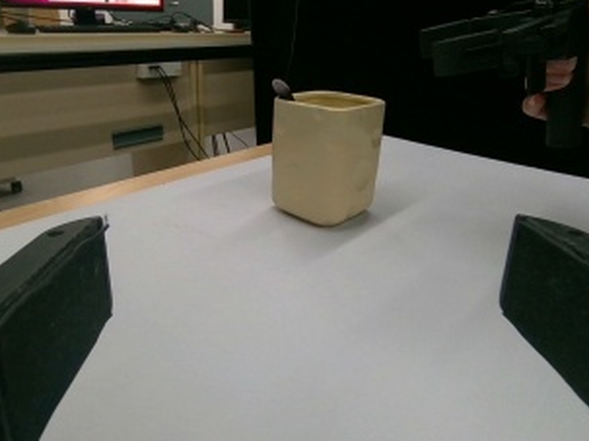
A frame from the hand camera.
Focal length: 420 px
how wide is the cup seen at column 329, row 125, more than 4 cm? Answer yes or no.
Yes
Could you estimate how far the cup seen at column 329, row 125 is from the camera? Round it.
34 cm
